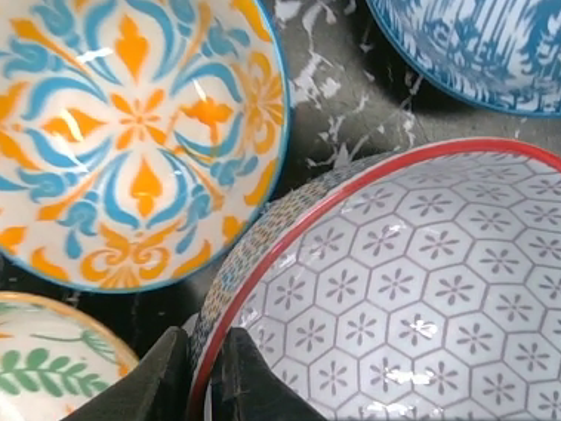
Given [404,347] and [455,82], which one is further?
[455,82]

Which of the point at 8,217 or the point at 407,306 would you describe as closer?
the point at 407,306

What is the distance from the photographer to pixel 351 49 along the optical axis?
0.768 ft

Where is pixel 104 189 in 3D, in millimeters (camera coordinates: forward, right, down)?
(233, -71, -9)

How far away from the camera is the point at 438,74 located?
0.179m

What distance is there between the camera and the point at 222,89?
224mm

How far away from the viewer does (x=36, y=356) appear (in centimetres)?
24.6

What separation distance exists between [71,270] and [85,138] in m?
0.061

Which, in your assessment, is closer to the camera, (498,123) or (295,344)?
(295,344)

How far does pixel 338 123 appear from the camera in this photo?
0.780 feet

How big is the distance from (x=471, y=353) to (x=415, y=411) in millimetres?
22

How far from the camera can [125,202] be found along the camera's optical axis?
23.2 cm

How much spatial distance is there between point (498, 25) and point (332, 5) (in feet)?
0.197

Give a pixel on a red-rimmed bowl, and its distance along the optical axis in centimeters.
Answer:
(441, 297), 15.7 centimeters

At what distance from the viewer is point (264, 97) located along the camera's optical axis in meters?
0.191

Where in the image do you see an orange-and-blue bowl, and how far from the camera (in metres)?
(108, 104), 0.231 metres

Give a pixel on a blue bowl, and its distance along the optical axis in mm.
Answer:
(530,0), 220 mm

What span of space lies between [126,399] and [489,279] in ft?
0.342

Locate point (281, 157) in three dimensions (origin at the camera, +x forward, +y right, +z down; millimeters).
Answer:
(187, 0, -16)

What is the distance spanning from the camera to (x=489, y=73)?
0.679 feet
